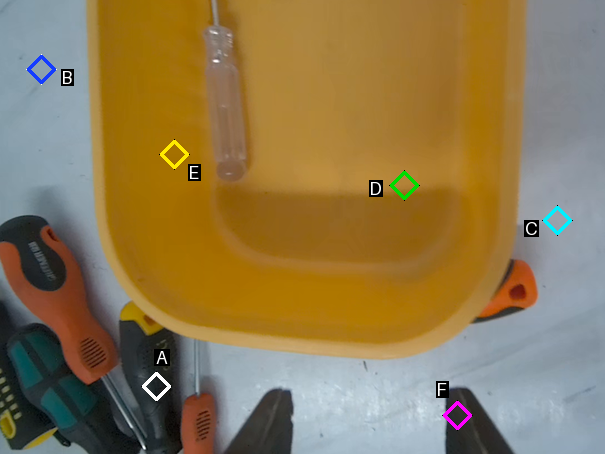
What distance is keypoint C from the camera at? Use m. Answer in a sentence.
Keypoint C sits about 0.160 m away.
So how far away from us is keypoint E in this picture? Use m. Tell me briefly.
Around 0.192 m.
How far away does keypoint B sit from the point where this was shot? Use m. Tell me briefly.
About 0.260 m from the camera.
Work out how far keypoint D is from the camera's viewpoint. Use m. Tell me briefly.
0.181 m from the camera.
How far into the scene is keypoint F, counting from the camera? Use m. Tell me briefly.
Roughly 0.084 m from the viewpoint.
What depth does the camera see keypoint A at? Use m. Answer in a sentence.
That's 0.233 m.
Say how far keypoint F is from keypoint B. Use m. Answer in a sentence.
It's about 0.294 m.
